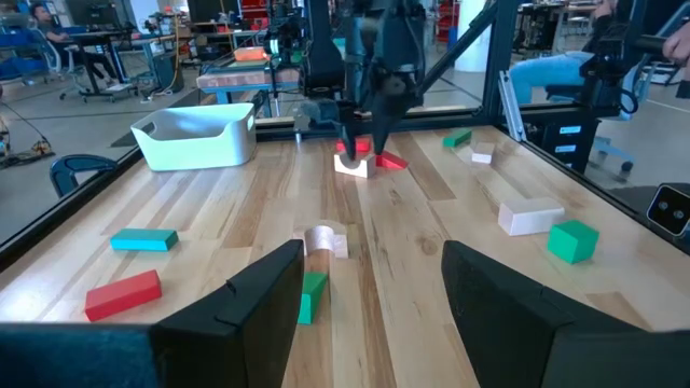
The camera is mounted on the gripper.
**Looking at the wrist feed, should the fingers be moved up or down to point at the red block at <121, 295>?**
down

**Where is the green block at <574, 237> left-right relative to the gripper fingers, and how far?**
right: 8.4 inches

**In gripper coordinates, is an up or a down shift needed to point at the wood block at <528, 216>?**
down

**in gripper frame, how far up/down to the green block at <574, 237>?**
down: 3.9 inches

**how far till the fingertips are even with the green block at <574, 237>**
8.3 inches

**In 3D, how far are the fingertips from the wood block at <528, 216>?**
13.3 inches

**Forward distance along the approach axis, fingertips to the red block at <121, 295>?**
6.9 inches

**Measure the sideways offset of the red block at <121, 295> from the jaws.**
left: 8.7 inches

